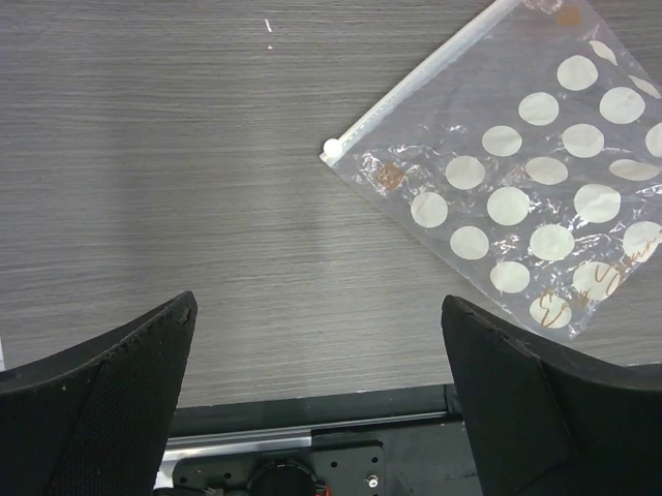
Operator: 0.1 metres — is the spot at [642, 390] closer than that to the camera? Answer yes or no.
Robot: yes
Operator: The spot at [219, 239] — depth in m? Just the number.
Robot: 0.36
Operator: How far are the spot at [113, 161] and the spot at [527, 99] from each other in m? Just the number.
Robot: 0.35
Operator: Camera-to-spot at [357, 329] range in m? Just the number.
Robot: 0.38
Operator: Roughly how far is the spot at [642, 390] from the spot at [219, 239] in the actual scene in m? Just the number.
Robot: 0.33
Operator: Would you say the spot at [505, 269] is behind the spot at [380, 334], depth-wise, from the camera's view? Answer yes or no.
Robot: no
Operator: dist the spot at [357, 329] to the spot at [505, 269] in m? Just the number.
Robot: 0.14
